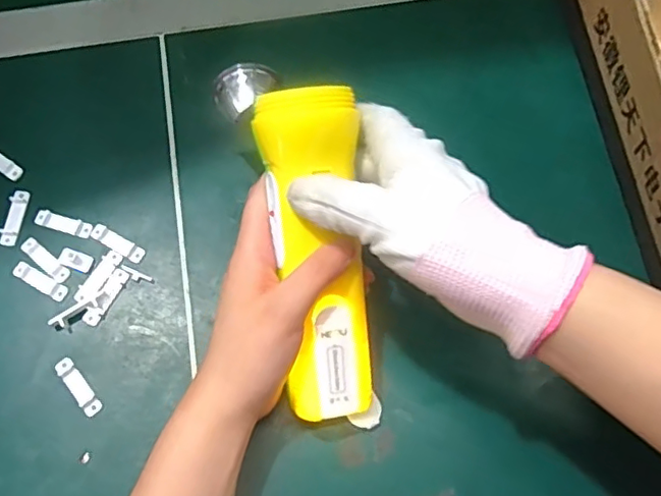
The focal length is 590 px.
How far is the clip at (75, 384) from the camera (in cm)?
33.7
